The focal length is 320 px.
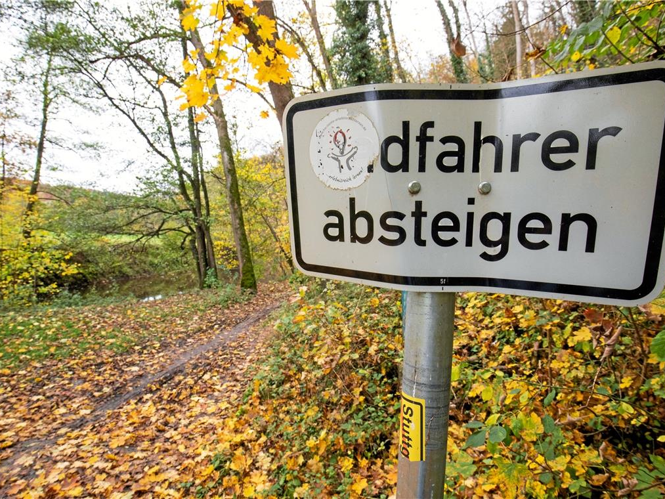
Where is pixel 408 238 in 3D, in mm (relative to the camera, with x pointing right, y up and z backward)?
(179, 26, -746)

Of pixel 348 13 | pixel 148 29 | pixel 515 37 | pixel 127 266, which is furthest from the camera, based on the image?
pixel 127 266

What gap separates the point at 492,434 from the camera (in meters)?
1.01

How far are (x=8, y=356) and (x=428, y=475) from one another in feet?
27.8

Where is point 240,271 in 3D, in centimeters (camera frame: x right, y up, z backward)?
(-317, -76, -1099)

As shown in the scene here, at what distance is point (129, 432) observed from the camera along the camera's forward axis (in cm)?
410

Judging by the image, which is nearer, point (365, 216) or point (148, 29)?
point (365, 216)

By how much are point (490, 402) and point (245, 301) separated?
30.2 feet

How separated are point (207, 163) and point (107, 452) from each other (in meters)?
11.9

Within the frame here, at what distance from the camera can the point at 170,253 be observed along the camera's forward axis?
16260mm

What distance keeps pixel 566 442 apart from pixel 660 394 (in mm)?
544

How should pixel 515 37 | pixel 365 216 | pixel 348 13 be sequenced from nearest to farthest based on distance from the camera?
pixel 365 216, pixel 348 13, pixel 515 37

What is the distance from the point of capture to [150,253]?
16386mm

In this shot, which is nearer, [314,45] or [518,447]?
[518,447]

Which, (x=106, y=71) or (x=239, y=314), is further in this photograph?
(x=106, y=71)

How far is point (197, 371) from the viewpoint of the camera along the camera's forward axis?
5.64 metres

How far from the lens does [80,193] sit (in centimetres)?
1208

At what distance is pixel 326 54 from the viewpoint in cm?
947

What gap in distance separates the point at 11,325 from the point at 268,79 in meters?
9.13

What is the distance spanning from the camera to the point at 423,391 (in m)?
0.78

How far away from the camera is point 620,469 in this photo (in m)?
1.32

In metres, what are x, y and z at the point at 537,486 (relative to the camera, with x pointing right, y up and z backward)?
(0.99, -1.15, -1.54)

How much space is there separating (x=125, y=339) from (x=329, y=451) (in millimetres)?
6141
